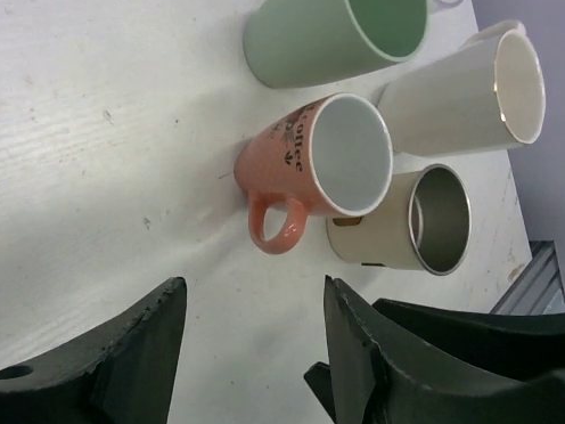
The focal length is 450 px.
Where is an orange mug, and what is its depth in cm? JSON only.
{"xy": [297, 165], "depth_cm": 23.6}
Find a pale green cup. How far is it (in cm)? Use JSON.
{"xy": [341, 19], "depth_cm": 22.8}
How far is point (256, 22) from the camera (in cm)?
28.9
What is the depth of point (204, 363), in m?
0.286
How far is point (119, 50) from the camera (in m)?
0.256
